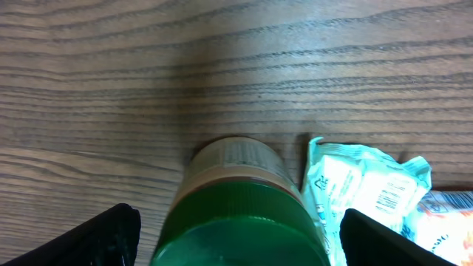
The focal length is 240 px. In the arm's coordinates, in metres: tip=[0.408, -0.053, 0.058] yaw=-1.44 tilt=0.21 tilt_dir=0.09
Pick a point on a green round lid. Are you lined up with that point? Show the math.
Green round lid: at (239, 224)
Going straight down, the gripper lands at: (234, 218)
Gap right in the picture ≈ 0.001 m
Gap up in the picture ≈ 0.012 m, ignoring height (the point only appears below the landing spot because of the viewpoint)
Picture right, in the arm's axes = (cos(yaw), sin(yaw)) = (cos(-1.44), sin(-1.44)) = (0.130, -0.991)
Picture up, in the arm's axes = (-sin(yaw), cos(yaw)) = (0.991, 0.130)
Move = gap right · picture right + gap up · picture up = 0.001 · (0.130, -0.991) + 0.012 · (0.991, 0.130) = (0.012, 0.001) m
Target = tip + move = (0.408, -0.053) + (0.012, 0.001) = (0.420, -0.052) m
Distance to move = √(0.012² + 0.001²) = 0.012 m
Lined up (within 0.02 m)? 0.012 < 0.02, so yes
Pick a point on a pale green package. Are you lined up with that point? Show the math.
Pale green package: at (357, 179)
Going straight down, the gripper lands at: (234, 218)
Gap right in the picture ≈ 0.070 m
Gap up in the picture ≈ -0.003 m
Picture right, in the arm's axes = (cos(yaw), sin(yaw)) = (cos(-1.44), sin(-1.44)) = (0.130, -0.991)
Picture up, in the arm's axes = (-sin(yaw), cos(yaw)) = (0.991, 0.130)
Move = gap right · picture right + gap up · picture up = 0.070 · (0.130, -0.991) + (-0.003) · (0.991, 0.130) = (0.006, -0.070) m
Target = tip + move = (0.408, -0.053) + (0.006, -0.070) = (0.414, -0.123) m
Distance to move = √(0.006² + (-0.070)²) = 0.070 m
Lined up (within 0.02 m)? 0.070 ≥ 0.02, so no
